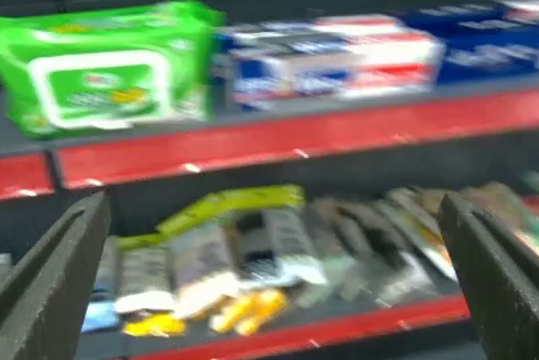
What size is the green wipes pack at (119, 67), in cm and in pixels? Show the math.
Real span ~ 18.5 cm
Endpoints: (1, 78), (208, 60)
Span in the image = sqrt((208 - 1)**2 + (78 - 60)**2) = 208 px
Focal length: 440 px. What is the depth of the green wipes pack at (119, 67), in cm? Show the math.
Depth = focal length * real span / span in the image = 440 * 18.5 / 208 = 39.1 cm
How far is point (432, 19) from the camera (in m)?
0.514
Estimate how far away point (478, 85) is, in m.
0.495
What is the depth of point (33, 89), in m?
0.395
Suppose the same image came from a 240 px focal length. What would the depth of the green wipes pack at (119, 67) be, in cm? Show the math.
Depth = focal length * real span / span in the image = 240 * 18.5 / 208 = 21.3 cm
